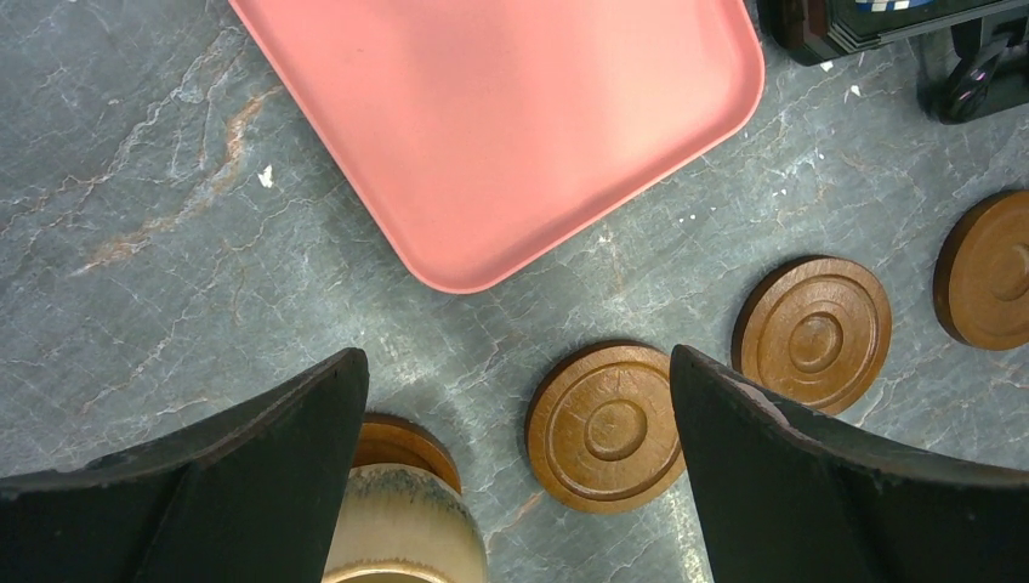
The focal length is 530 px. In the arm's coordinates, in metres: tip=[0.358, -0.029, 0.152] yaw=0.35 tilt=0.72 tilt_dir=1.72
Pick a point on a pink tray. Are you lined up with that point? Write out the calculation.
Pink tray: at (501, 112)
Where the gripper would land if it went straight down: (475, 286)
Error right in the image ≈ 0.016 m
Error up in the image ≈ 0.089 m
Image right, in the arm's axes = (cos(yaw), sin(yaw)) = (cos(0.35), sin(0.35)) = (0.939, 0.343)
Image up, in the arm's axes = (-sin(yaw), cos(yaw)) = (-0.343, 0.939)
Move = error right × image right + error up × image up = 0.016 × (0.939, 0.343) + 0.089 × (-0.343, 0.939) = (-0.016, 0.089) m
Goal = tip + move = (0.358, -0.029) + (-0.016, 0.089) = (0.342, 0.060) m
Length of the move = √((-0.016)² + 0.089²) = 0.090 m
Lined up (within 0.02 m)? 0.090 ≥ 0.02, so no
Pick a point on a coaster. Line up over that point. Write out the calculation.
Coaster: at (602, 434)
Where the gripper would land if it went straight down: (475, 286)
Error right in the image ≈ 0.075 m
Error up in the image ≈ -0.094 m
Image right, in the arm's axes = (cos(yaw), sin(yaw)) = (cos(0.35), sin(0.35)) = (0.939, 0.343)
Image up, in the arm's axes = (-sin(yaw), cos(yaw)) = (-0.343, 0.939)
Move = error right × image right + error up × image up = 0.075 × (0.939, 0.343) + (-0.094) × (-0.343, 0.939) = (0.103, -0.063) m
Goal = tip + move = (0.358, -0.029) + (0.103, -0.063) = (0.461, -0.092) m
Length of the move = √(0.103² + (-0.063)²) = 0.121 m
Lined up already (within 0.02 m)? 0.121 ≥ 0.02, so no
